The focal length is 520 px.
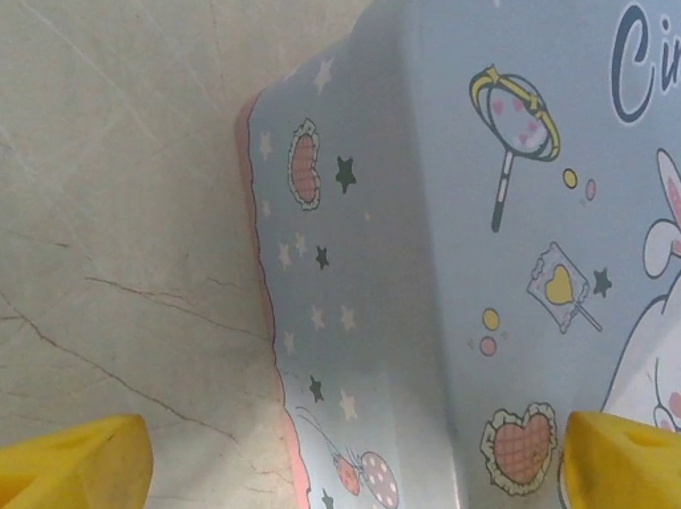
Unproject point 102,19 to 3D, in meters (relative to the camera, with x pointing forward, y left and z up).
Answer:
(0.120, 0.055, 0.055)

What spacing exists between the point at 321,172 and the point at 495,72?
0.036m

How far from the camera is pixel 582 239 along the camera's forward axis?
0.092 meters

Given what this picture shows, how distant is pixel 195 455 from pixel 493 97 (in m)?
0.110

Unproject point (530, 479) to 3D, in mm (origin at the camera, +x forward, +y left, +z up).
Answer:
(86, -32, -37)

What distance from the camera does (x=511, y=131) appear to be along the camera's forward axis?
0.272 feet

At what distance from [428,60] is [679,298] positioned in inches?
3.10

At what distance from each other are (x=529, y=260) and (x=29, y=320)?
10.4 centimetres

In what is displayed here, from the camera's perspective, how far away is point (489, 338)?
81 millimetres

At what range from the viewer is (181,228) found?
0.130m

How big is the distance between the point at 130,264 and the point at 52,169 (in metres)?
0.027

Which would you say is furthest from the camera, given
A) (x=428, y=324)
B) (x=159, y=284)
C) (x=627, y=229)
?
(x=159, y=284)

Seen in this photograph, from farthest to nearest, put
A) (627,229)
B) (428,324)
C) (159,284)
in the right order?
(159,284), (627,229), (428,324)

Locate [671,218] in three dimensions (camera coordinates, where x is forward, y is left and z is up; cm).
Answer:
(10.6, -6.9, 0.8)

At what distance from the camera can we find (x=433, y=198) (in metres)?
0.076

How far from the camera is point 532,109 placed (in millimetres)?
85

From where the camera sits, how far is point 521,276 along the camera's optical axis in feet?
0.276

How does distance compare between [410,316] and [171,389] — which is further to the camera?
[171,389]

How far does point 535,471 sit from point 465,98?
0.062 meters

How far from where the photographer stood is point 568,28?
8.9 centimetres

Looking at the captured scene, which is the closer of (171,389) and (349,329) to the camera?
(349,329)

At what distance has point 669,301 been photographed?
0.352 feet
